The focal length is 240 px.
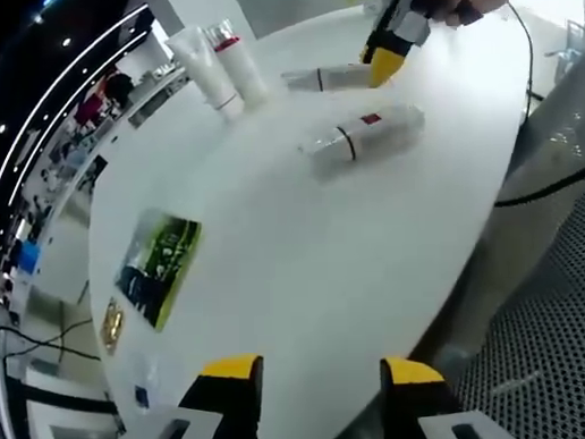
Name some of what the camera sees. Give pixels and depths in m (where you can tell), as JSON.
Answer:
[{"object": "black cable", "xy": [584, 169]}, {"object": "white table", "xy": [290, 248], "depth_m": 0.181}, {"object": "green printed card", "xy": [159, 266], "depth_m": 0.236}, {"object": "red label", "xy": [372, 119], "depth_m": 0.193}]

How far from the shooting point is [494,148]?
0.523 feet

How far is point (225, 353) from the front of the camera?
154 millimetres

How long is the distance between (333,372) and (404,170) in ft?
0.533

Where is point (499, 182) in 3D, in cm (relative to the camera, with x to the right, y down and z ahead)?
(16.6, -3.8, 14.1)

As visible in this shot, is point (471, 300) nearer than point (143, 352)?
Yes

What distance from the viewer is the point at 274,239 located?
192mm

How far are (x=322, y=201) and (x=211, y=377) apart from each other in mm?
152

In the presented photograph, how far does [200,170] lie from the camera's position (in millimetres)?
310

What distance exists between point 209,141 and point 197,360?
311 millimetres

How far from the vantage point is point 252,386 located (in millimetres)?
76

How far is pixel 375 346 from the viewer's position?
120 millimetres

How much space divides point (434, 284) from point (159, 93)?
352.3cm

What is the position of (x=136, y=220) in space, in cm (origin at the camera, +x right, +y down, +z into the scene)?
(-25.1, -0.6, 32.7)

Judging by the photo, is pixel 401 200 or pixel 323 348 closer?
pixel 323 348

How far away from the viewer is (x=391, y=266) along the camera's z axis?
144 millimetres

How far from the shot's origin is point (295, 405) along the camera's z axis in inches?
4.58
